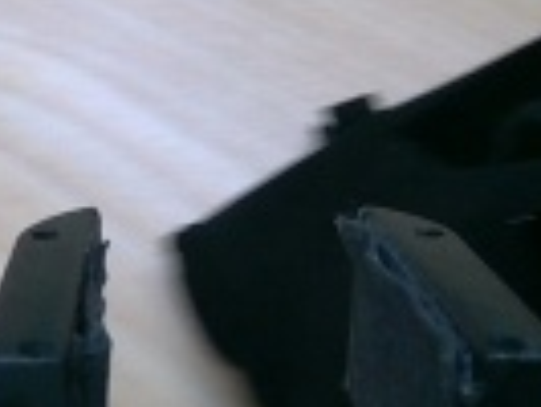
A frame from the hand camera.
Depth ordering question: the spot at pixel [392, 42] in front of the spot at pixel [213, 266] relative to the camera? Answer: nope
How far off is the spot at pixel [303, 193] from the spot at pixel [213, 266] (centimeters)? Roughly is fine. Answer: 2cm
Need depth of the spot at pixel [303, 193] from the camera. Report lengths in centimeters. Roughly is fine. Answer: 17cm
